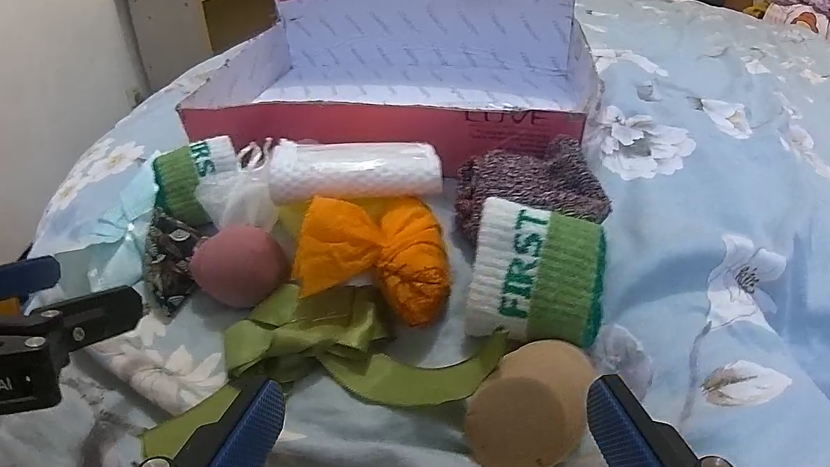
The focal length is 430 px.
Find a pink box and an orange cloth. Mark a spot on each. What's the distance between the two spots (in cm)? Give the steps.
Pink box: at (468, 65), depth: about 35.8 cm
Orange cloth: at (340, 245), depth: about 16.1 cm
Offset across the image: about 18.3 cm
Depth offset = 35.8 - 16.1 = 19.7 cm
Distance = sqrt(offset across the image^2 + depth offset^2) = sqrt(18.3^2 + 19.7^2) = 26.9 cm
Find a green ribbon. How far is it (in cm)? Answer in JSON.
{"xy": [290, 334], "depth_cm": 15.8}
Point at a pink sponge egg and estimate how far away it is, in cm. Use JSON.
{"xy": [239, 267], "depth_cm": 18.1}
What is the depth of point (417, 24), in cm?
33.7
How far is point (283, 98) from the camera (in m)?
0.341
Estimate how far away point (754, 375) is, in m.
0.146
